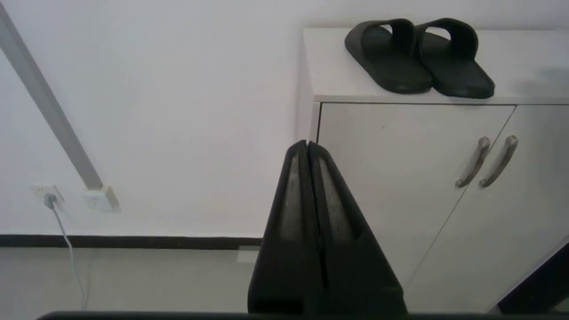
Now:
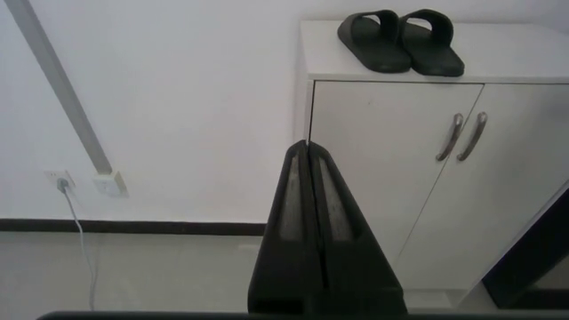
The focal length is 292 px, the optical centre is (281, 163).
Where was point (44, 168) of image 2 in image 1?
[30, 183]
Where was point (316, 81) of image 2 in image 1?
[322, 103]
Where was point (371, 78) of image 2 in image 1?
[386, 100]
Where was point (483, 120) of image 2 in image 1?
[512, 144]
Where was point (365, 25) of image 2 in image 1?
[375, 34]
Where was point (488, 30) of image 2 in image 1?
[512, 38]
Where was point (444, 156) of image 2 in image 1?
[467, 182]
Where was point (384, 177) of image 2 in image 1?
[397, 204]
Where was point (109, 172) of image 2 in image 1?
[100, 187]
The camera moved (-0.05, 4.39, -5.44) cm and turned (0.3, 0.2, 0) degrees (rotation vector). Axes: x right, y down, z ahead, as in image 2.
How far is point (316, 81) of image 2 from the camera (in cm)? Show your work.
Match in image 1: (322, 103)
Lens distortion: small
Without the rotation = (322, 103) rotated by (-0.3, -0.2, 0) degrees = (321, 105)
Shift in y = 105 − 81 = 24 px
Pixels from centre = 105 − 163 = -58 px
Depth = (focal length × move down − pixels from centre × move ahead) ÷ shift = (292 × 4.39 − (-58) × (-5.44)) ÷ 24 = (1281.88 − 315.52) ÷ 24 = 966.36 ÷ 24 = 40.3 cm
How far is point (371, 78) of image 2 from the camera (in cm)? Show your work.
Match in image 1: (386, 100)
Lens distortion: small
Without the rotation = (386, 100) rotated by (-0.3, -0.2, 0) degrees = (385, 102)
Shift in y = 102 − 78 = 24 px
Pixels from centre = 102 − 163 = -61 px
Depth = (focal length × move down − pixels from centre × move ahead) ÷ shift = (292 × 4.39 − (-61) × (-5.44)) ÷ 24 = (1281.88 − 331.84) ÷ 24 = 950.04 ÷ 24 = 39.6 cm
